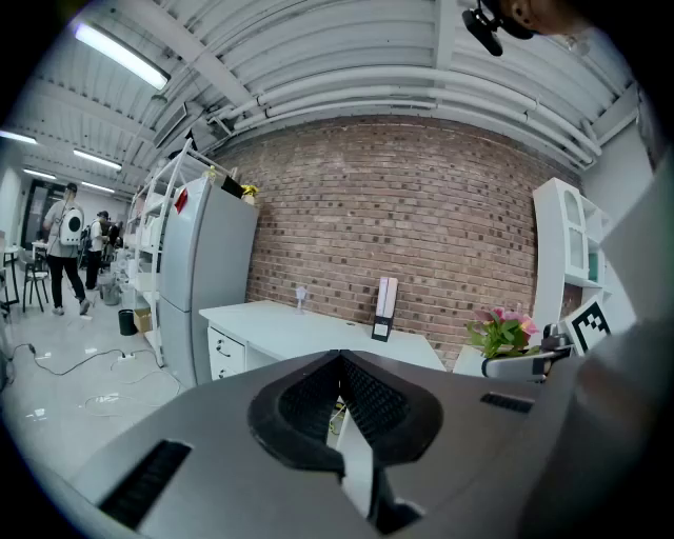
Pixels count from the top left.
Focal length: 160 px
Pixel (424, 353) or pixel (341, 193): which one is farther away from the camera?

Pixel (341, 193).

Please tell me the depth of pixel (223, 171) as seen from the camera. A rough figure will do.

Approx. 1.34 metres.

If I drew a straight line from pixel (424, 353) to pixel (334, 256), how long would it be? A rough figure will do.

Approx. 0.82 metres.

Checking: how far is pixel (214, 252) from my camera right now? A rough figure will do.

Approx. 0.92 metres.

